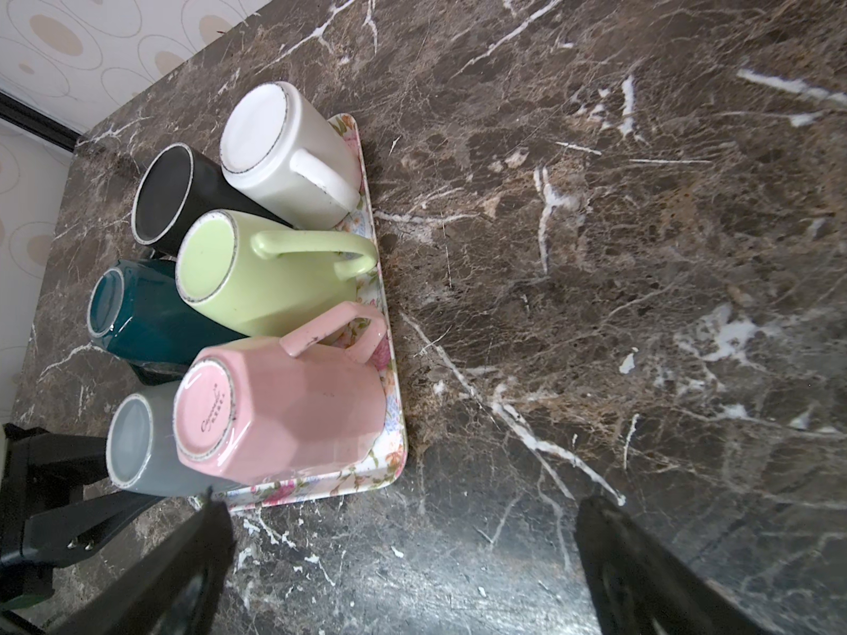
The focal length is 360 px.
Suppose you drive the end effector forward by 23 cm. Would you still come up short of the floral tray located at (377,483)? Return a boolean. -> False
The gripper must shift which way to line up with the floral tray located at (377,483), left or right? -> Left.
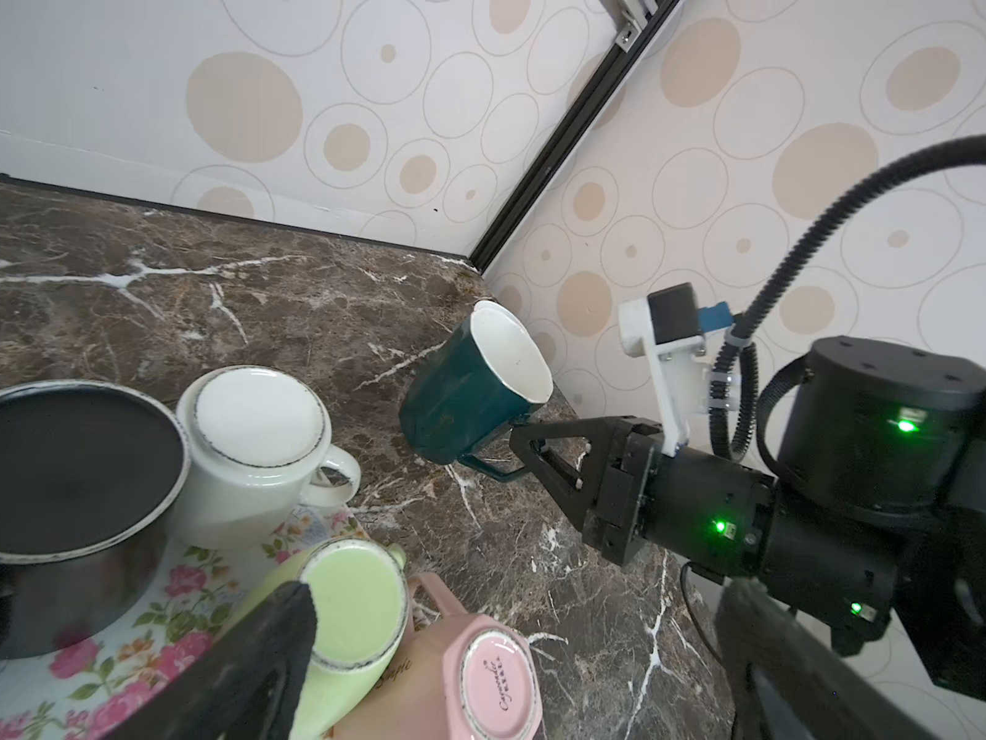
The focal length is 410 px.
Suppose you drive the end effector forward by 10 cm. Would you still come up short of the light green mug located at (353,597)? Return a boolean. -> False
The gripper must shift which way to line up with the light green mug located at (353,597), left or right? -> Left.
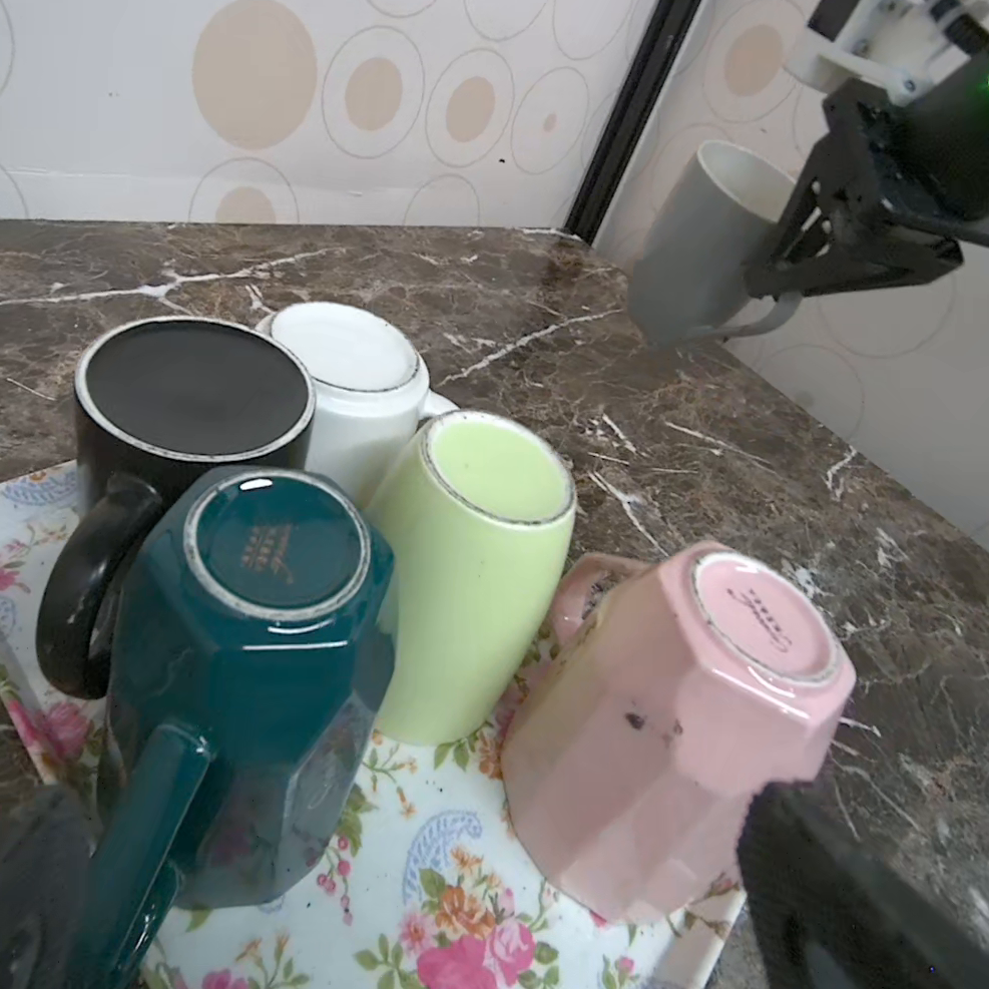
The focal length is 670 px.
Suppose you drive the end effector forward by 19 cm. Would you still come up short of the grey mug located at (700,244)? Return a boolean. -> True
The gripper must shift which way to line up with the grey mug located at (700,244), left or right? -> Right.
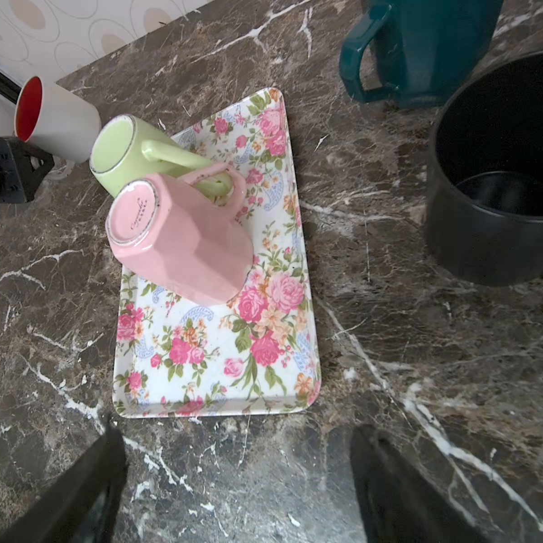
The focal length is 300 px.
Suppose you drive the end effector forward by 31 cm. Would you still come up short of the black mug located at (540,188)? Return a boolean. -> False
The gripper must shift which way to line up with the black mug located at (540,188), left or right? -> Right.
